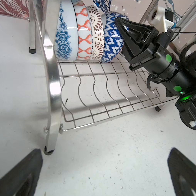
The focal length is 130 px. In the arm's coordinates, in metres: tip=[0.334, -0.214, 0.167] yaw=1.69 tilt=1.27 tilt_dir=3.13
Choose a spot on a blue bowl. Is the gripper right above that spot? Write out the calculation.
Blue bowl: pixel (110, 41)
Going straight down, the gripper lands at: (62, 187)
Gap right in the image ≈ 0.028 m
Gap up in the image ≈ 0.207 m
Image right, in the arm's axes = (cos(yaw), sin(yaw)) = (cos(1.69), sin(1.69)) = (-0.119, 0.993)
Image up, in the arm's axes = (-sin(yaw), cos(yaw)) = (-0.993, -0.119)
Move = gap right · image right + gap up · image up = 0.028 · (-0.119, 0.993) + 0.207 · (-0.993, -0.119) = (-0.209, 0.003) m
New position = tip + move = (0.334, -0.214) + (-0.209, 0.003) = (0.125, -0.211) m
Length of the move = √((-0.209)² + 0.003²) = 0.209 m
Lined up (within 0.02 m)? 0.209 ≥ 0.02, so no
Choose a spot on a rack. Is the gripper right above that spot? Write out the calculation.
Rack: pixel (52, 87)
Going straight down, the gripper lands at: (62, 187)
Gap right in the image ≈ -0.049 m
Gap up in the image ≈ 0.056 m
Image right, in the arm's axes = (cos(yaw), sin(yaw)) = (cos(1.69), sin(1.69)) = (-0.119, 0.993)
Image up, in the arm's axes = (-sin(yaw), cos(yaw)) = (-0.993, -0.119)
Move = gap right · image right + gap up · image up = -0.049 · (-0.119, 0.993) + 0.056 · (-0.993, -0.119) = (-0.050, -0.055) m
New position = tip + move = (0.334, -0.214) + (-0.050, -0.055) = (0.284, -0.269) m
Length of the move = √((-0.050)² + (-0.055)²) = 0.074 m
Lined up (within 0.02 m)? 0.074 ≥ 0.02, so no
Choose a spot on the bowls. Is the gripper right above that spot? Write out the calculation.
Bowls: pixel (82, 33)
Going straight down, the gripper lands at: (62, 187)
Gap right in the image ≈ -0.030 m, after correcting for the viewing angle (in raw pixels, the point is right of the landing spot)
Gap up in the image ≈ 0.190 m
Image right, in the arm's axes = (cos(yaw), sin(yaw)) = (cos(1.69), sin(1.69)) = (-0.119, 0.993)
Image up, in the arm's axes = (-sin(yaw), cos(yaw)) = (-0.993, -0.119)
Move = gap right · image right + gap up · image up = -0.030 · (-0.119, 0.993) + 0.190 · (-0.993, -0.119) = (-0.185, -0.052) m
New position = tip + move = (0.334, -0.214) + (-0.185, -0.052) = (0.149, -0.266) m
Length of the move = √((-0.185)² + (-0.052)²) = 0.192 m
Lined up (within 0.02 m)? 0.192 ≥ 0.02, so no
